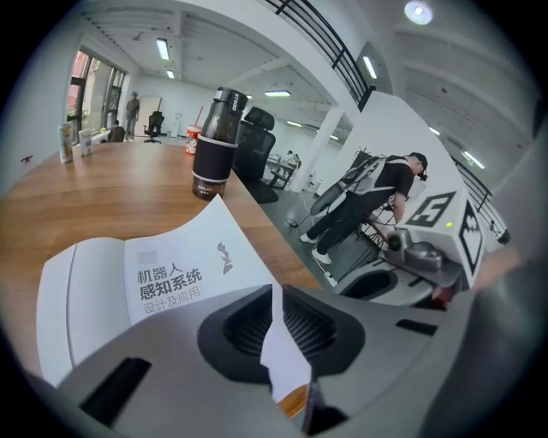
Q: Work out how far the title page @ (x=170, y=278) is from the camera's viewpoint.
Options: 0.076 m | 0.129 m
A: 0.129 m
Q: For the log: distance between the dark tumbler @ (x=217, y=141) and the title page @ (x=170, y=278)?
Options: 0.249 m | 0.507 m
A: 0.249 m
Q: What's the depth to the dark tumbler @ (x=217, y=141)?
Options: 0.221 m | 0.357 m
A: 0.221 m
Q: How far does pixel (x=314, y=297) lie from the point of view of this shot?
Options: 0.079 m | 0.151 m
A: 0.079 m
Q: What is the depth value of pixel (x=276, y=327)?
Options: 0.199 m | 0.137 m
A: 0.137 m
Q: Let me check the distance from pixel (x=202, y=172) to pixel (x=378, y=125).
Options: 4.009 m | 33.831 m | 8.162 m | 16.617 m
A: 4.009 m
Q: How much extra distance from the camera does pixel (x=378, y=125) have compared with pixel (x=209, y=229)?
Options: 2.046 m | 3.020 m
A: 2.046 m
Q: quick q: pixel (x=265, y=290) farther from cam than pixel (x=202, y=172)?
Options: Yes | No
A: No
